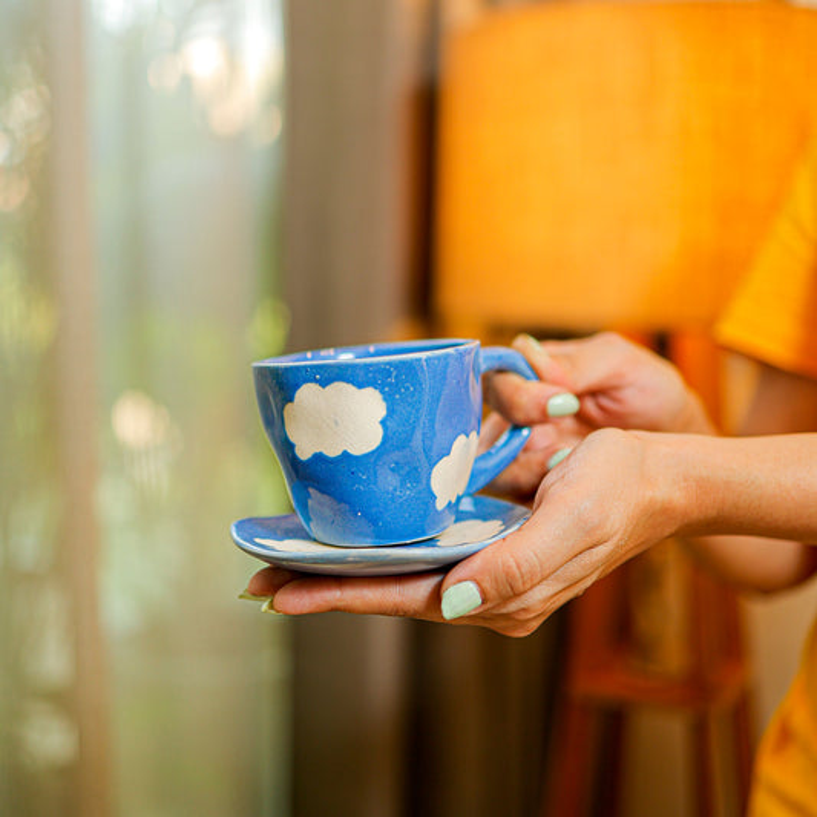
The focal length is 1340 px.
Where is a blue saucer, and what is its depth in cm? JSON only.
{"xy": [380, 558], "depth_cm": 57.6}
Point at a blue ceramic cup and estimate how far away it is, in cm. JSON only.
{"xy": [382, 434], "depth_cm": 60.2}
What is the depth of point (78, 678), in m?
0.85
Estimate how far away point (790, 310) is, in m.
0.84
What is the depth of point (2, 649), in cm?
81.8
